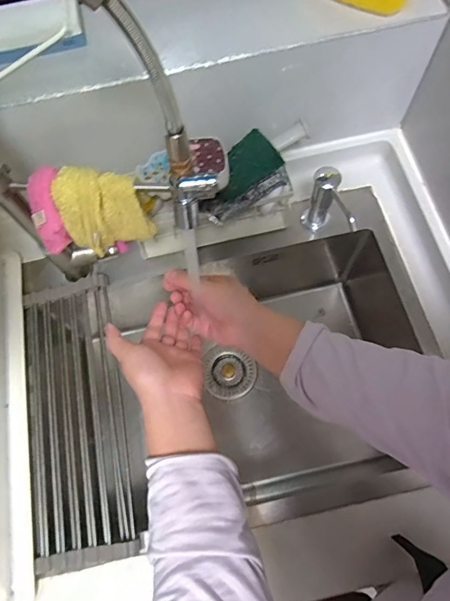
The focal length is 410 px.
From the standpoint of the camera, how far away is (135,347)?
1.370 ft

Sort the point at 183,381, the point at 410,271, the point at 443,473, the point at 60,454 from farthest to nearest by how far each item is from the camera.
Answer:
the point at 410,271, the point at 60,454, the point at 183,381, the point at 443,473

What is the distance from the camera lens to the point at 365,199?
684 millimetres

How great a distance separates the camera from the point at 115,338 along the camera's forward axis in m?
0.440

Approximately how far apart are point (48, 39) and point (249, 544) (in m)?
0.576

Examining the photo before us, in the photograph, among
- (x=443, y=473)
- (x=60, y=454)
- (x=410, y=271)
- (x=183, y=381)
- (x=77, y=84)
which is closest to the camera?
(x=443, y=473)

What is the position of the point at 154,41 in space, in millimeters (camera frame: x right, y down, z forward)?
(-98, -356, 565)

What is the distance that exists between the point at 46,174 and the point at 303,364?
1.076 ft

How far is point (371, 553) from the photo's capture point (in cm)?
49.4

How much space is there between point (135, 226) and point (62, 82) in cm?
19.9

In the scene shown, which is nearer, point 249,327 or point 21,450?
point 249,327

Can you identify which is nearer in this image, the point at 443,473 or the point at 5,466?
the point at 443,473

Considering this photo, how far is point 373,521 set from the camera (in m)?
0.501

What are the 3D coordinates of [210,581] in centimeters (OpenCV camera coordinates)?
(-1.1, 20.4, 29.9)

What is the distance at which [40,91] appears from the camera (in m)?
0.496

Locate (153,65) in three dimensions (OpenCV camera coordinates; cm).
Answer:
(-5.3, -17.4, 30.4)

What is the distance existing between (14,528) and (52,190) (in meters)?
0.417

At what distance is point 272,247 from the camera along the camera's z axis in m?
0.676

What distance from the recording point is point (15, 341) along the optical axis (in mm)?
608

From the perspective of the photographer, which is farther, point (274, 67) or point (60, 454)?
point (274, 67)

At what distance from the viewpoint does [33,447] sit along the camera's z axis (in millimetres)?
553

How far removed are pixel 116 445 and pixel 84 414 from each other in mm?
63

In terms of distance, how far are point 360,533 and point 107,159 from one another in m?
0.586
